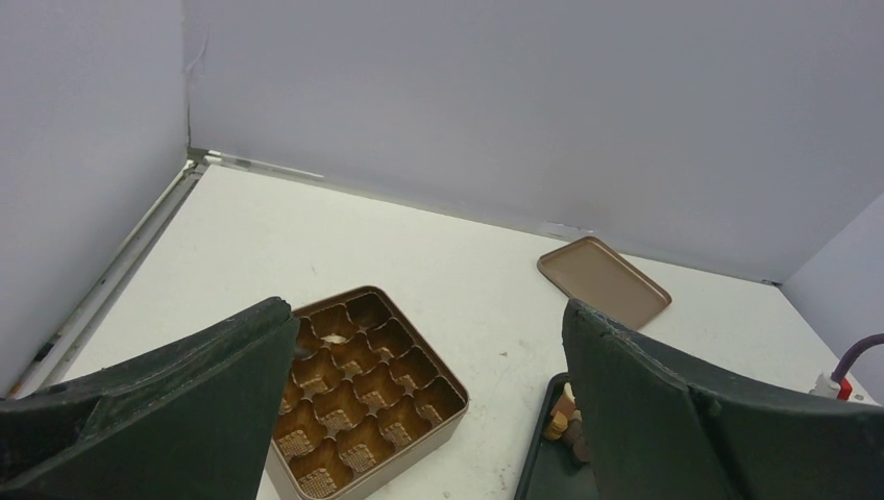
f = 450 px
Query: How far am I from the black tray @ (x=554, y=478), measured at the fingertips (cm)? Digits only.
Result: 40.7
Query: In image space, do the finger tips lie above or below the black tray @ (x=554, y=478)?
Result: above
